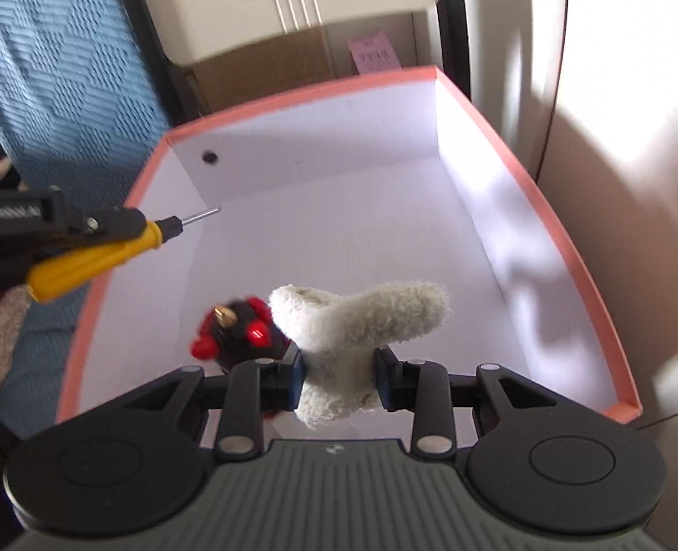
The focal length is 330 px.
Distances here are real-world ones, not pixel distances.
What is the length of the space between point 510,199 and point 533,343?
10.3 centimetres

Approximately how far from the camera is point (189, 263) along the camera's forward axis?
1.140 ft

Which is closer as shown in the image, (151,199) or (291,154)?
(151,199)

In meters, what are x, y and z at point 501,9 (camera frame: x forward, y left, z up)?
(0.322, -0.233, 0.373)

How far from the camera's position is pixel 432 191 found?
346mm

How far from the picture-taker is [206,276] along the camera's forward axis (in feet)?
1.111

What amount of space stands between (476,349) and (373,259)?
0.126m

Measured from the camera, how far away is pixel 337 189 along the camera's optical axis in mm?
375

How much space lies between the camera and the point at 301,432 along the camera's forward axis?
0.766 feet

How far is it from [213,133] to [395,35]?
1158 millimetres

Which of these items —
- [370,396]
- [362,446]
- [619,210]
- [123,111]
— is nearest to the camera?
[362,446]

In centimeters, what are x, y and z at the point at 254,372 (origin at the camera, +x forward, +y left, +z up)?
(8.6, 2.3, -2.6)

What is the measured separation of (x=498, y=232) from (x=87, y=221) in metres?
0.278

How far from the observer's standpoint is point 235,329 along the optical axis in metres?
0.197

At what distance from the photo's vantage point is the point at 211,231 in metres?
0.376

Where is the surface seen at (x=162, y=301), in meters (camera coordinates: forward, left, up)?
(0.286, 0.166, -0.026)

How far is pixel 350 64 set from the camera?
1.091 m

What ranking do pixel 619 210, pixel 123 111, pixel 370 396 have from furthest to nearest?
pixel 123 111
pixel 619 210
pixel 370 396

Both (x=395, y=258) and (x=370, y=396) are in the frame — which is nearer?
(x=370, y=396)

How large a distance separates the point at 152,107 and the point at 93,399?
1.055ft

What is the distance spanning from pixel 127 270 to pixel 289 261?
15.7cm

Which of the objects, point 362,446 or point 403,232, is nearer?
point 362,446

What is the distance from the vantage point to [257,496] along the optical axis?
1.74 inches
